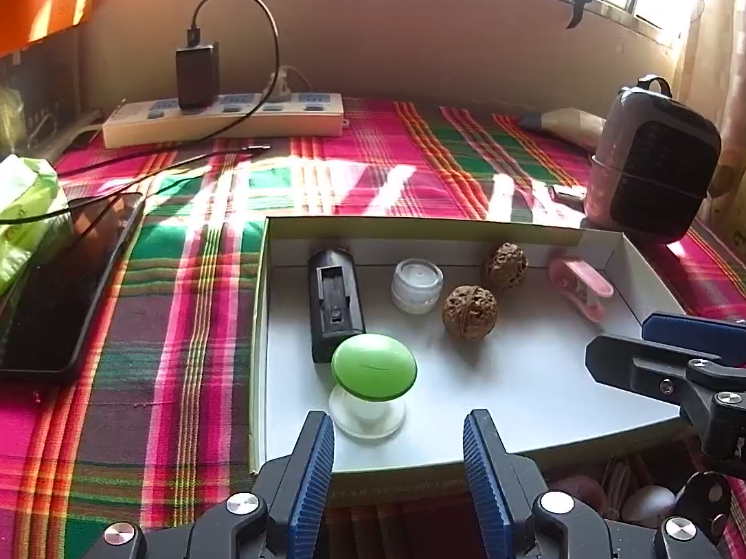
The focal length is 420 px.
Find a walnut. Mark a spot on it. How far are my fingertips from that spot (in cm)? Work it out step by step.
Where the fingertips would meet: pixel (396, 424), depth ≈ 13.1 cm
Walnut: pixel (468, 307), depth ≈ 20.7 cm
Ahead = object depth − fingertip depth = 20.7 − 13.1 = 7.6 cm
Right of the fingertips ≈ 3.5 cm
Down from the fingertips ≈ -3.8 cm
Straight-line distance = √(ahead² + right² + down²) = √(7.6² + 3.5² + (-3.8)²) = 9.2 cm
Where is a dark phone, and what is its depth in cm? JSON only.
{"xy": [40, 332], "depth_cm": 16.8}
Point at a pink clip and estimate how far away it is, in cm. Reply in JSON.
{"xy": [582, 286], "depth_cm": 24.3}
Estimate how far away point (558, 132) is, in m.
0.489
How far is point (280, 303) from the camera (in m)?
0.219
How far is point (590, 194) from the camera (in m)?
0.327
